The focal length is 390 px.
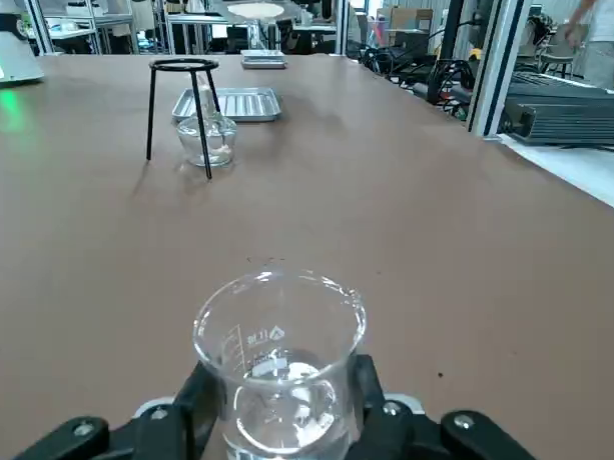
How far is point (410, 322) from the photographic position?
0.27 meters

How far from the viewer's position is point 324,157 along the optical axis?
22.09 inches

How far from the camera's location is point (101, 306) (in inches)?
10.89

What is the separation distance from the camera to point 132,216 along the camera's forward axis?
1.294 ft

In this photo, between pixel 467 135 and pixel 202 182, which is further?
pixel 467 135

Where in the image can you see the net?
[255, 9]

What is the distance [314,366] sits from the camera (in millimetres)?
166

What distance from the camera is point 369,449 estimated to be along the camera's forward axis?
8.1 centimetres

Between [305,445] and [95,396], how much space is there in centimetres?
14.2

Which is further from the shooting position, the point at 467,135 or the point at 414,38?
the point at 414,38

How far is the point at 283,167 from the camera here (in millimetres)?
522

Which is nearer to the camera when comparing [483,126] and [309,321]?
[309,321]

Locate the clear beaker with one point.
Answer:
(278,362)

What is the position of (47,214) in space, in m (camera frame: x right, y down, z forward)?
(-0.263, -0.016, 0.392)

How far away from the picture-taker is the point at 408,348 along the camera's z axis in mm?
250

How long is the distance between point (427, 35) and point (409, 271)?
136.2cm

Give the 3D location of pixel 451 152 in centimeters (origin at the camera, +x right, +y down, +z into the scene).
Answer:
(22.2, -12.0, 59.6)

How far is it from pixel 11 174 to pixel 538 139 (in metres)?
0.79

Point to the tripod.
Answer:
(198, 109)

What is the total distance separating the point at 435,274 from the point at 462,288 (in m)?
0.02
